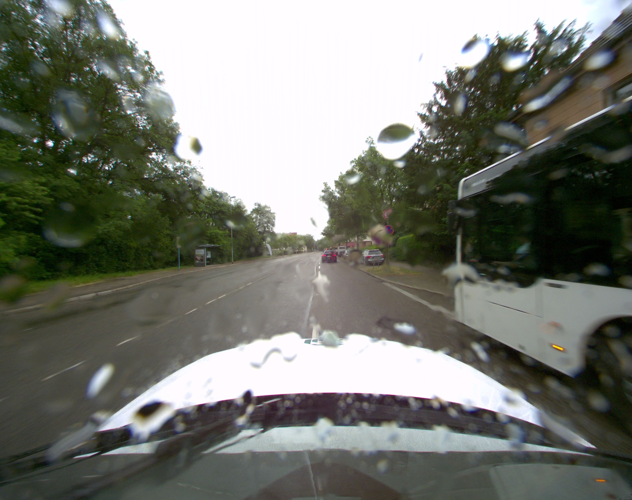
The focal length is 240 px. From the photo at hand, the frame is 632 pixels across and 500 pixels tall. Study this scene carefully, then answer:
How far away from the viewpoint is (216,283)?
1232 centimetres

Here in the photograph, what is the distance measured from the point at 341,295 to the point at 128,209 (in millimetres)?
17466

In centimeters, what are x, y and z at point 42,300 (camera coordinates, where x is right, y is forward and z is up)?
(-1108, 944, -203)

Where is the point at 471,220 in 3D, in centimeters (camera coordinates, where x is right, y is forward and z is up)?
(255, 399, 46)

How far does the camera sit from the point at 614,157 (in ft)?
8.30

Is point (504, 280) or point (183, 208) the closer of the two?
point (504, 280)

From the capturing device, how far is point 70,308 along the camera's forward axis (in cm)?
776

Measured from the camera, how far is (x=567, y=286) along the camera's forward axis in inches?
90.5

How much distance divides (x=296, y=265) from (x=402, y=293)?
16072 millimetres

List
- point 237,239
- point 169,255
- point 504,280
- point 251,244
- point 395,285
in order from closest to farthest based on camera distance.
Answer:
point 504,280 → point 395,285 → point 169,255 → point 237,239 → point 251,244

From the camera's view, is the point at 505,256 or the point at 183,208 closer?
the point at 505,256

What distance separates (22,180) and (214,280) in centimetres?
1186

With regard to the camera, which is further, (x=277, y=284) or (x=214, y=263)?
(x=214, y=263)

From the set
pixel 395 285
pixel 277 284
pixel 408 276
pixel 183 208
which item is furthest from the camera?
pixel 183 208

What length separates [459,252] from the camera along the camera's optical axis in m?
4.09

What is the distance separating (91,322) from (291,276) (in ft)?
30.0

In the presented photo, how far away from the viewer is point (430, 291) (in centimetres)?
852

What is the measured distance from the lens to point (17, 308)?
807cm

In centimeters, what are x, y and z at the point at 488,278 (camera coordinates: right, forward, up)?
(238, 336, -42)

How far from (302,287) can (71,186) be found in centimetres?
1581

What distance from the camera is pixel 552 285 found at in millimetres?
2432

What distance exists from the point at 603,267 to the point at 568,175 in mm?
1133

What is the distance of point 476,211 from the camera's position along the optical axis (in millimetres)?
3766
